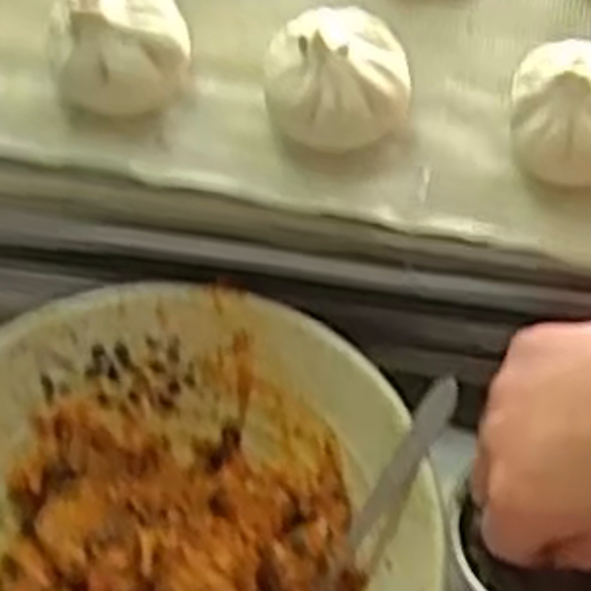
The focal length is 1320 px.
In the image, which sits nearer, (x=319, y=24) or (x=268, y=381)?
(x=319, y=24)

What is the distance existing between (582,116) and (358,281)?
11.9cm

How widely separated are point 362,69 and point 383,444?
0.482 feet

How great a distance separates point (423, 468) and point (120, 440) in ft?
0.45

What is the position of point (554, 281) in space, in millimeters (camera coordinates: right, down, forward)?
(102, -5, 510)

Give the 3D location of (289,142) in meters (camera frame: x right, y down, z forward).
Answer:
(-0.002, -0.060, 0.515)

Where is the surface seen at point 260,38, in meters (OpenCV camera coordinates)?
(-0.014, -0.106, 0.545)

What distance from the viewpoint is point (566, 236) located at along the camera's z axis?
0.49m

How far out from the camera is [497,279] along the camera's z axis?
0.52 m

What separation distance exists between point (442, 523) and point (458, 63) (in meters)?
0.18

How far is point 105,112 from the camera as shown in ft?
1.73

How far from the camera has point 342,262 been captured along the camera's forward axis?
0.53 m

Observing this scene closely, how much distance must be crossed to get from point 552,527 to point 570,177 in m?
0.13

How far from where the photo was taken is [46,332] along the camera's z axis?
55.0 cm

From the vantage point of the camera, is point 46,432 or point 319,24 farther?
point 46,432

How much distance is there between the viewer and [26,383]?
55.0cm

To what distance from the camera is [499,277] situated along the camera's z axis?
1.691ft

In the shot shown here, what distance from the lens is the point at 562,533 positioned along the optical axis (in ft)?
1.44

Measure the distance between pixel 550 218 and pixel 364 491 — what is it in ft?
0.43

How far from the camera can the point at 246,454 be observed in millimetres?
565
